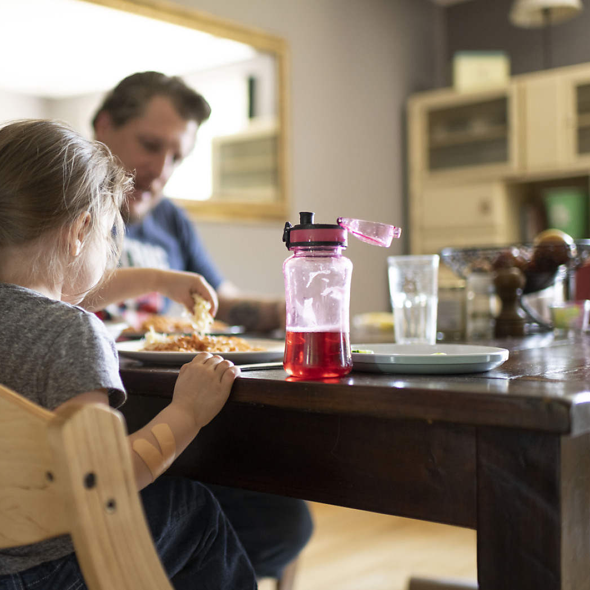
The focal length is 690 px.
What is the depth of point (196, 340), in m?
1.028
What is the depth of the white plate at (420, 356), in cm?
77.1
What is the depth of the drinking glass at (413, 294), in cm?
122.9
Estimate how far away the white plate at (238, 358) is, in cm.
95.8
